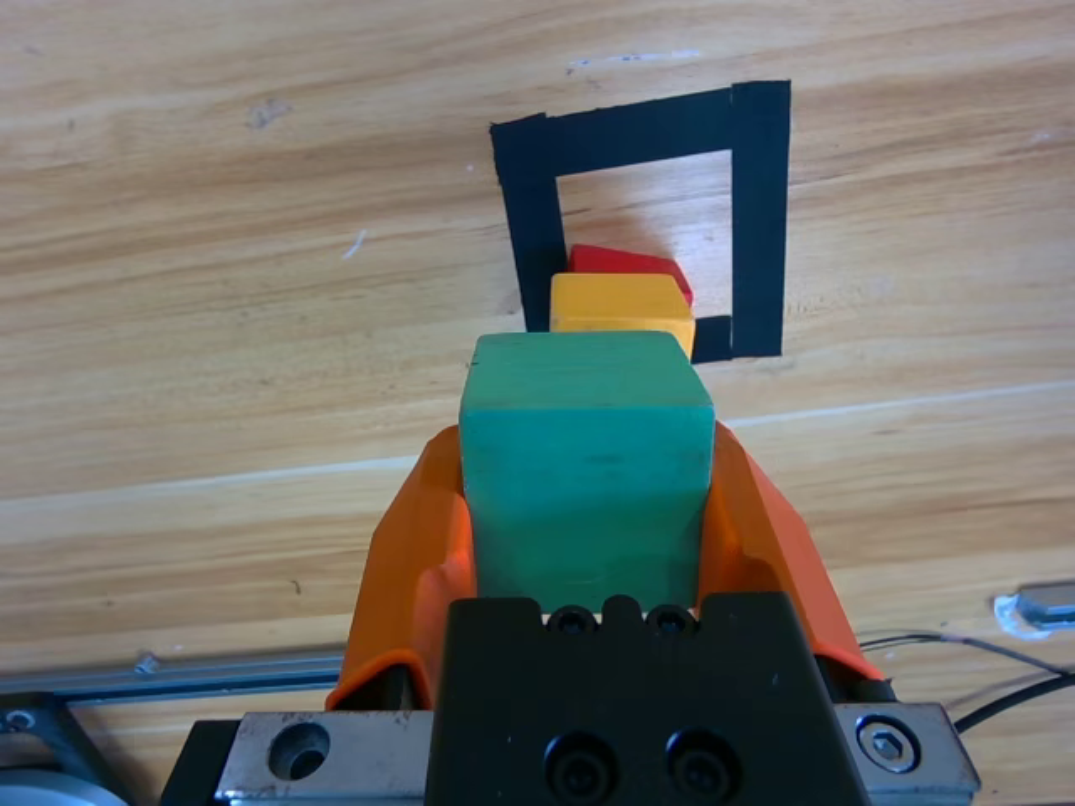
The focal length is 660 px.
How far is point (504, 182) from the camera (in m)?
0.238
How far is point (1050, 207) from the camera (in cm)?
23.7
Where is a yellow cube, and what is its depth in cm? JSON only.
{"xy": [588, 301], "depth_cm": 19.2}
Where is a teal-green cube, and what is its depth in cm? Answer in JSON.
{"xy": [583, 427], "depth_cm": 10.9}
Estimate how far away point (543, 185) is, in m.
0.239
